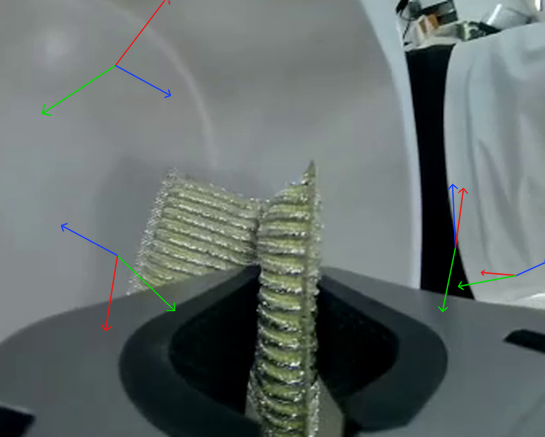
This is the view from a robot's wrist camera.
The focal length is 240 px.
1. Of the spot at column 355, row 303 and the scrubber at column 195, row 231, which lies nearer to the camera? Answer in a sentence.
The spot at column 355, row 303 is closer.
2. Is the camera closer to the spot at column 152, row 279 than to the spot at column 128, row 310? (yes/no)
no
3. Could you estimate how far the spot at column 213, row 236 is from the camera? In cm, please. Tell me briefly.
Close to 11.9 centimetres.
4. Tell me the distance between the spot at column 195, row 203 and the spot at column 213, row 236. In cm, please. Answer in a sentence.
I'd say 1.8 centimetres.
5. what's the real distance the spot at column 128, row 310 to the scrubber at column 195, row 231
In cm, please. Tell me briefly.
About 5.1 centimetres.
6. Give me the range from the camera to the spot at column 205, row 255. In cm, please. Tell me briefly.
Roughly 11.8 centimetres from the viewpoint.
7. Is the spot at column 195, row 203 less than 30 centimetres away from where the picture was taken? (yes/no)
yes
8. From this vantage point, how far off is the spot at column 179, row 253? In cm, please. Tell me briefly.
11.9 centimetres, roughly.
